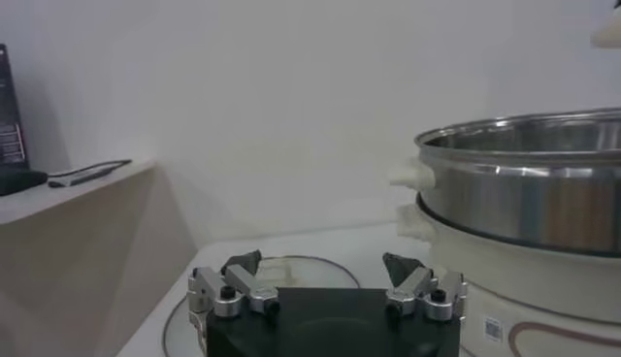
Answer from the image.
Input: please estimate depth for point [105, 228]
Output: 752 mm.
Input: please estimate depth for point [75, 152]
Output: 705 mm.
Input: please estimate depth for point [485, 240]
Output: 270 mm.
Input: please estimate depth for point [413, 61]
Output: 626 mm.
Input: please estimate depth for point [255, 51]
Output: 638 mm.
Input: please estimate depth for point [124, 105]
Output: 675 mm.
